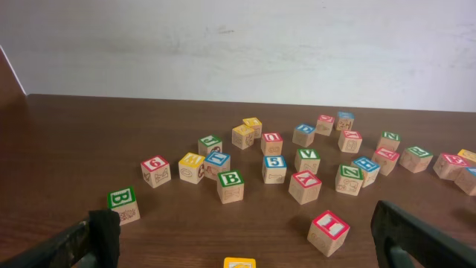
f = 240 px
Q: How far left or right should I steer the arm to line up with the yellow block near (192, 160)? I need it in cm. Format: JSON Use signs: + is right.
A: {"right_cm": -6.7}
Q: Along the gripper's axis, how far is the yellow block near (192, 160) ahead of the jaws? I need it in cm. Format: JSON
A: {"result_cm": 23.2}
